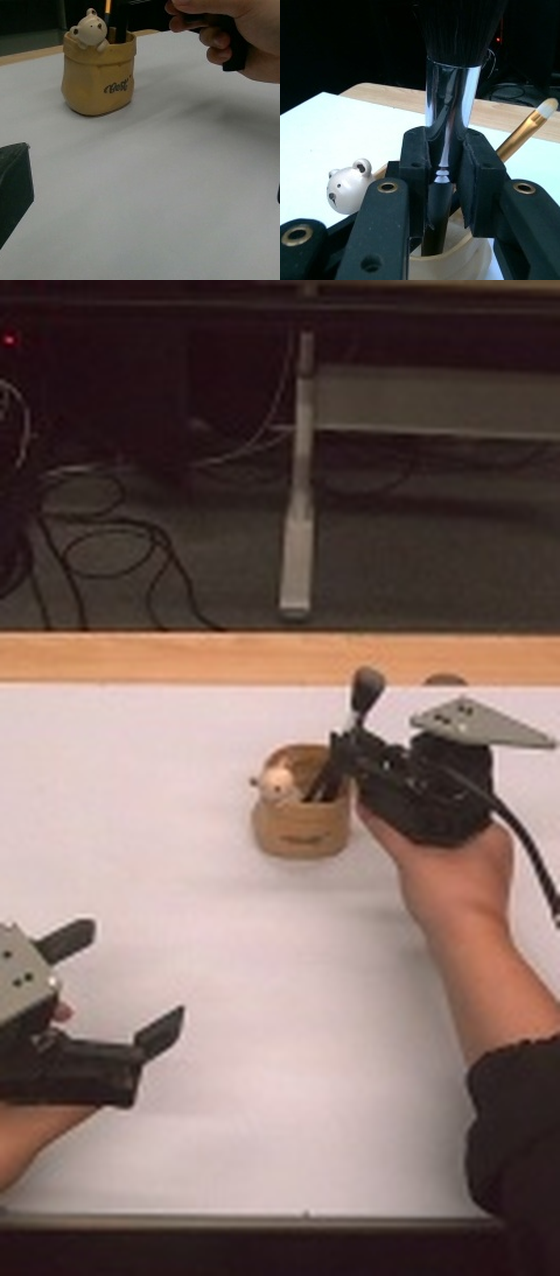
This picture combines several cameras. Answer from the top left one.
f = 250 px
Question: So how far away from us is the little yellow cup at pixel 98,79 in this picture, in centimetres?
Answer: 25.6 centimetres

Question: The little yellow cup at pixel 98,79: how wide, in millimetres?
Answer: 72 millimetres

